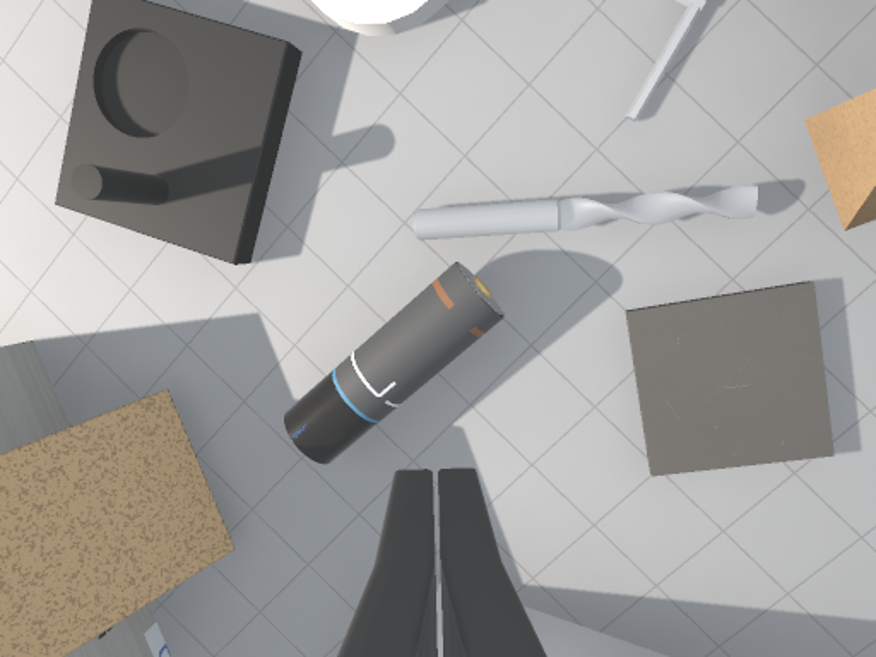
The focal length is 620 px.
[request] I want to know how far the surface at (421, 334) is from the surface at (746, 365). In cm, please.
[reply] 9.1 centimetres
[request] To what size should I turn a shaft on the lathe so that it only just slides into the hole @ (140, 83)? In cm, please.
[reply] 3.1 centimetres
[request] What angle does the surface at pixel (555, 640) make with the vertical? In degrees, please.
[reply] 0°
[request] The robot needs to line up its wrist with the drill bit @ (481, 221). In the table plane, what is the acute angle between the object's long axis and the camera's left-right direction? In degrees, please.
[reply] 4°
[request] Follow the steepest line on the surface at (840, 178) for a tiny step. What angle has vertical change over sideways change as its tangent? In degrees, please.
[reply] 90°
